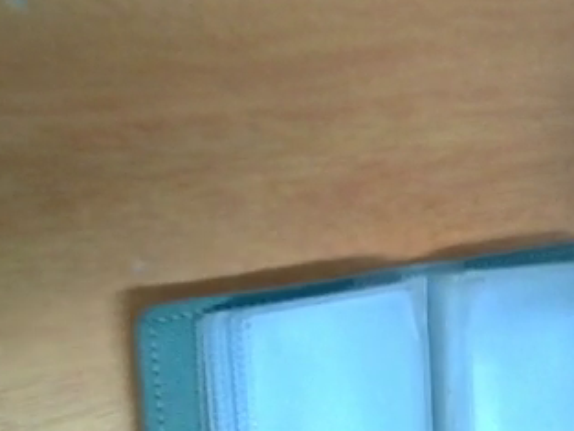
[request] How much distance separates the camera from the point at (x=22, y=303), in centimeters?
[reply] Around 16.1 centimeters
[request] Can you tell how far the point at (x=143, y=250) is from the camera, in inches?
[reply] Around 6.8 inches
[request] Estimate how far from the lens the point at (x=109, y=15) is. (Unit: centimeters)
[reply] Around 16.8 centimeters
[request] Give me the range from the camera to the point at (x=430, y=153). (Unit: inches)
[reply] Around 8.3 inches
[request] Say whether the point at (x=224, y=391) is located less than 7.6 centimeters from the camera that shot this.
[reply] No
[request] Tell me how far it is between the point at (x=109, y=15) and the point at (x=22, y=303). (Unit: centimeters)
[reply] Around 6.6 centimeters
